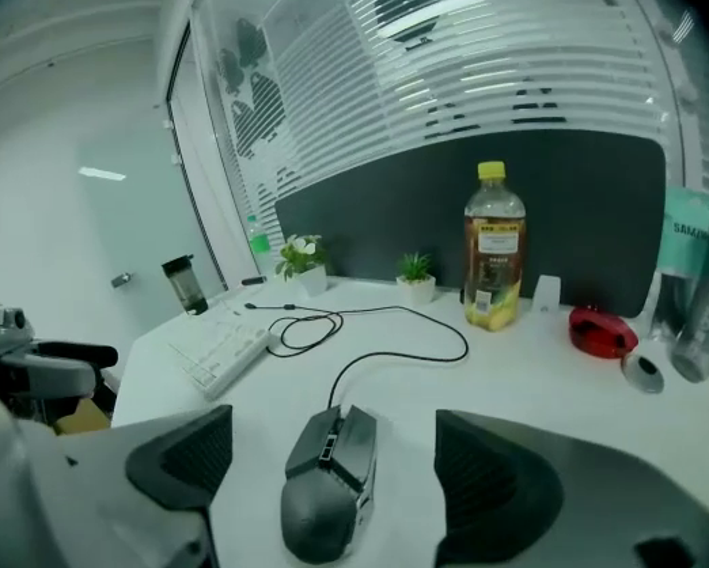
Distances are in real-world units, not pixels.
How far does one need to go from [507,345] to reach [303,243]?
0.41 m

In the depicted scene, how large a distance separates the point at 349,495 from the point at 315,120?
0.66 metres

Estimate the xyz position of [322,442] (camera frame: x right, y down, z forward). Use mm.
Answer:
(-21, 112, 120)

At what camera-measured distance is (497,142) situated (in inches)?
8.59

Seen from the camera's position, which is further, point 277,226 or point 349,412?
point 277,226

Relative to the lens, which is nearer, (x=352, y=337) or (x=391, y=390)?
(x=391, y=390)

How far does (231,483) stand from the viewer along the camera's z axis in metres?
0.11

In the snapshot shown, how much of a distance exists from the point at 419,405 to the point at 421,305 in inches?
7.63

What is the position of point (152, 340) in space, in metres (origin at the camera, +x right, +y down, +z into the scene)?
(-0.601, 0.155, 0.431)

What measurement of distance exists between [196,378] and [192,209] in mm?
1662

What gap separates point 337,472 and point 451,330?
22.6 centimetres

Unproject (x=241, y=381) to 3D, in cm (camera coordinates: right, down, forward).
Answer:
(-15.6, 13.3, 23.7)

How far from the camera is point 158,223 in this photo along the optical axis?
1152 mm

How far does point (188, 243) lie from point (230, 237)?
1.134 feet

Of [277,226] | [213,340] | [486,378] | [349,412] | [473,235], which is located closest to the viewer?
[349,412]

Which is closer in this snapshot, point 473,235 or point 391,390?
point 391,390

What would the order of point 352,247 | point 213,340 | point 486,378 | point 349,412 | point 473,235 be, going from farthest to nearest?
point 352,247 → point 213,340 → point 473,235 → point 486,378 → point 349,412

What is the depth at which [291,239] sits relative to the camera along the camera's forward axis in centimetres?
45.2

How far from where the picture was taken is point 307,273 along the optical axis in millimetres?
450

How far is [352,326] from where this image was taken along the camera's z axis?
1.055 ft

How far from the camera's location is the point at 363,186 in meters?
0.37

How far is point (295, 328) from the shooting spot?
13.91 inches

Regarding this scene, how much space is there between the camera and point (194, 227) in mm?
1332
